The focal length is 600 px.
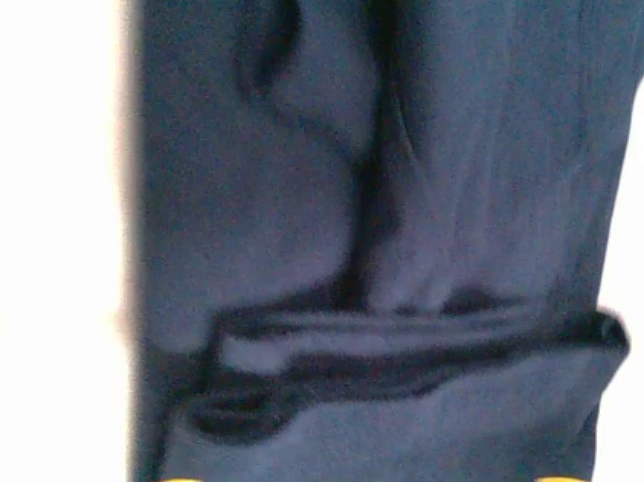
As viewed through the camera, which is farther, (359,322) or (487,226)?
(487,226)

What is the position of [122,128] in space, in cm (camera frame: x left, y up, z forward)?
(3.7, 2.1, 11.5)

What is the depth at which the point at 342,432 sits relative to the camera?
139 millimetres

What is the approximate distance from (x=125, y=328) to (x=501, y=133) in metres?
0.12

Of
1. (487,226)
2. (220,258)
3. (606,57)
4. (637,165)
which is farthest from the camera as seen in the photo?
(637,165)

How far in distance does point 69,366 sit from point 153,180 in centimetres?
3.9

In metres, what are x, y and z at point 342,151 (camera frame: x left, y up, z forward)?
(-0.005, 0.020, 0.140)

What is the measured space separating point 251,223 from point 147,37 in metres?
0.04

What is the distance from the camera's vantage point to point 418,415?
154 millimetres

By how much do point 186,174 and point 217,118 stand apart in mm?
13

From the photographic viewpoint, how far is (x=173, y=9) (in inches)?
4.53

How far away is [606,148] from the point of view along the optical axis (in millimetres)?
212

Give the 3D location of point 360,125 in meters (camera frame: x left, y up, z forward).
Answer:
(-0.009, 0.027, 0.142)

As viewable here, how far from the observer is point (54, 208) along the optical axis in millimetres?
110

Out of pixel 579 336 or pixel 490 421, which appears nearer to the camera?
pixel 490 421

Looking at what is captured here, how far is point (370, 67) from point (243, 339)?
0.223 feet

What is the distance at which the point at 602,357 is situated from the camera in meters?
0.20

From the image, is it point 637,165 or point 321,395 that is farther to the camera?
point 637,165

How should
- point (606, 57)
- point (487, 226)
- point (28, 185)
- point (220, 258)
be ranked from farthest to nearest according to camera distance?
point (606, 57)
point (487, 226)
point (220, 258)
point (28, 185)

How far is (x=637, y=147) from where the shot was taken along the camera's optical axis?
244mm

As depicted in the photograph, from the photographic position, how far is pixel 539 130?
18.6 centimetres

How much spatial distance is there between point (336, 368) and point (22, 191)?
0.245 ft

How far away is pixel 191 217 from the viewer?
0.12 m
